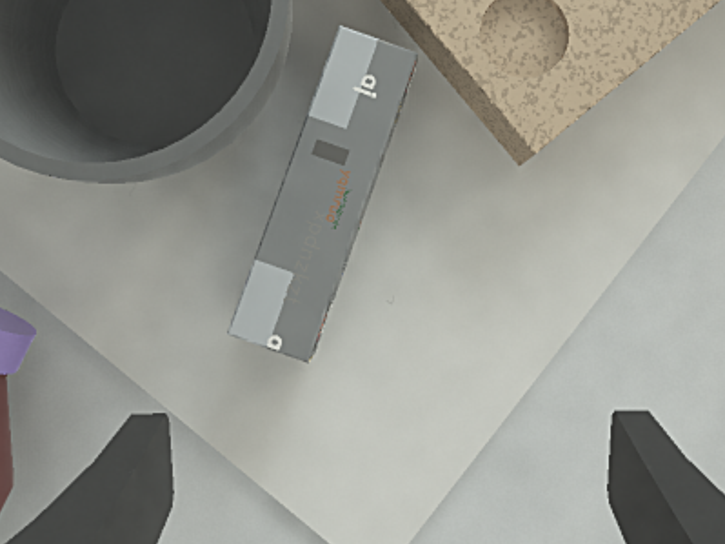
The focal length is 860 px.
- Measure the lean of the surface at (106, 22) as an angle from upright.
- 90°.
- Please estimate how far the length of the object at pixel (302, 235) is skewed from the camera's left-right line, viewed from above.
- 71°.
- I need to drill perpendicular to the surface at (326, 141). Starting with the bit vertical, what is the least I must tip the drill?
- 0°.
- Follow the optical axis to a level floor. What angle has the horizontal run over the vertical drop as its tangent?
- 1°.
